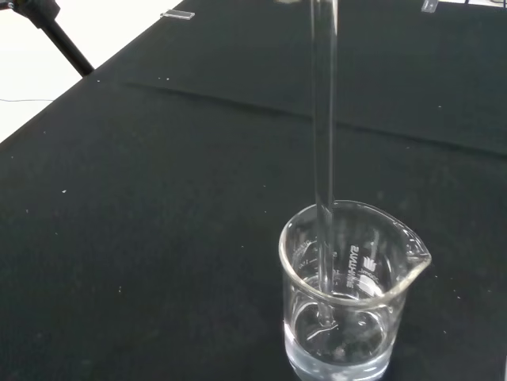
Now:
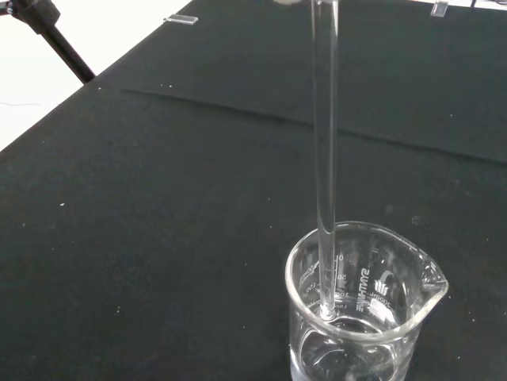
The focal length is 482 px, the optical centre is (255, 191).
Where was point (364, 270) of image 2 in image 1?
[353, 247]
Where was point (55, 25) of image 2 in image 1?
[55, 19]
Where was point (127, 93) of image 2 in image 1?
[126, 86]
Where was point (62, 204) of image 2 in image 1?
[64, 191]
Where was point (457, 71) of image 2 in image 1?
[447, 65]
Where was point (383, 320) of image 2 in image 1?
[371, 295]
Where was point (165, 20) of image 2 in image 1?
[162, 15]
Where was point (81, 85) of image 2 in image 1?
[80, 78]
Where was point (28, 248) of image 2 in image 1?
[32, 233]
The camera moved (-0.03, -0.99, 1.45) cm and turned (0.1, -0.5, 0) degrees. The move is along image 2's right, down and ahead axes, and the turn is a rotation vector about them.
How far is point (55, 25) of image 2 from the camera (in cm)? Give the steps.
Match in image 1: (55, 19)
Lens distortion: small
Corrected for the turn = (55, 19) rotated by (-0.1, 0.5, 0) degrees = (60, 21)
Parallax in x = 60 − 55 = 5 px, too small to triangulate
Depth ≈ 54.0 cm
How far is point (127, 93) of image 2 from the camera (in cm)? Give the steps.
Match in image 1: (126, 86)
Lens distortion: small
Corrected for the turn = (126, 86) rotated by (-0.1, 0.5, 0) degrees = (131, 87)
Parallax in y = 87 − 93 = -6 px, too small to triangulate
Depth ≈ 54.0 cm
